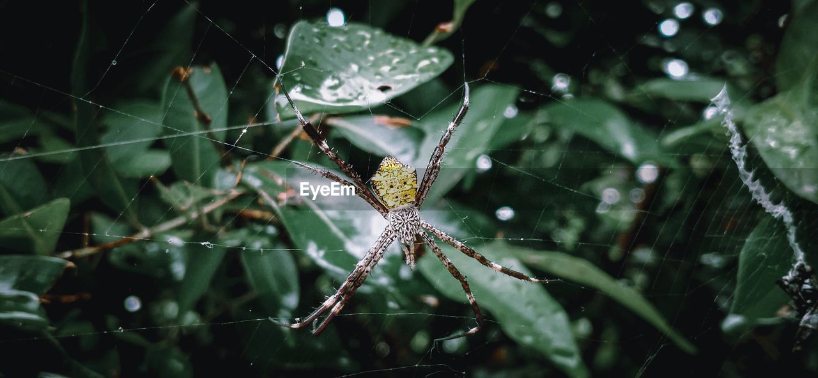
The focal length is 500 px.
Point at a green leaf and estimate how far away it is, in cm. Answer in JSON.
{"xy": [597, 283], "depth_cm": 11.7}
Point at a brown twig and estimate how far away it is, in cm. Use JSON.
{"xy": [152, 231], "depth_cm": 11.3}
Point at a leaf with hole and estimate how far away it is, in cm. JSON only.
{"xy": [351, 67], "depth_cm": 10.8}
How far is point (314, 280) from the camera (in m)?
0.132
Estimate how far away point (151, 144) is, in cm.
11.5
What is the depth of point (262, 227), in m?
0.118
